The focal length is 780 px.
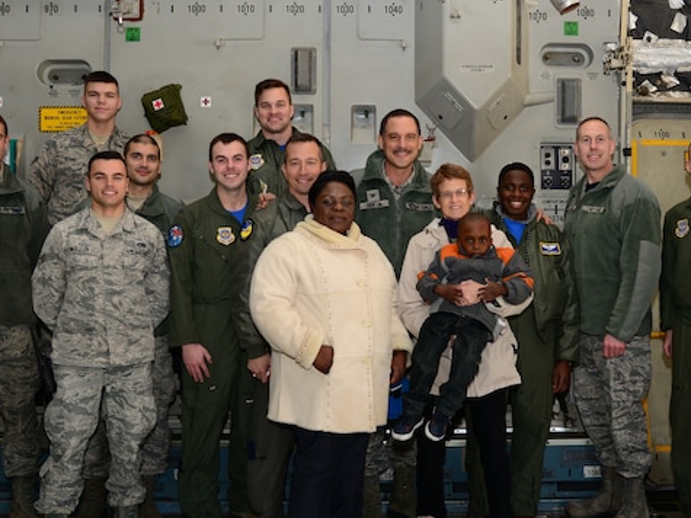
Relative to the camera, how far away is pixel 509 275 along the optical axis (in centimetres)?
344

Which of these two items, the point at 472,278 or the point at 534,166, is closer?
the point at 472,278

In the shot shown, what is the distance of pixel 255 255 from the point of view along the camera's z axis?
369 centimetres

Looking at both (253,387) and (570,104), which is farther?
(570,104)

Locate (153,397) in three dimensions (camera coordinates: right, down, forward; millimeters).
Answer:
(-933, 681, 3934)

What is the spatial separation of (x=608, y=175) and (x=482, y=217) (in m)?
0.95

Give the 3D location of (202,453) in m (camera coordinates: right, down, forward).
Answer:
(-0.71, 0.97, 3.99)

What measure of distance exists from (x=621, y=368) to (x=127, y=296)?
2.47 metres

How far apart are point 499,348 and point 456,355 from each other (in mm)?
230

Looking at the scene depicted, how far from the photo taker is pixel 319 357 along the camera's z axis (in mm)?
3198

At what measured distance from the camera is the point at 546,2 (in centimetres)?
487

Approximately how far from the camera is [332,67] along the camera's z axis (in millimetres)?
4939

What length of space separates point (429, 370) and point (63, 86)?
3.10m

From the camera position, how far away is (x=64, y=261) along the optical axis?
3.75 metres

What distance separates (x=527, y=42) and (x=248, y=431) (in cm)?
285

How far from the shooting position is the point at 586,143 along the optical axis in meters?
3.93

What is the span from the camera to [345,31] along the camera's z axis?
16.2ft

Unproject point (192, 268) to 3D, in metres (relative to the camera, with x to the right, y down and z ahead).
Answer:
(-0.75, 0.05, 3.97)

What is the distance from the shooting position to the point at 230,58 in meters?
4.98

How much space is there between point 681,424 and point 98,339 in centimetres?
284

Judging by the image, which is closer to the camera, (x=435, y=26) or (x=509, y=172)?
(x=509, y=172)
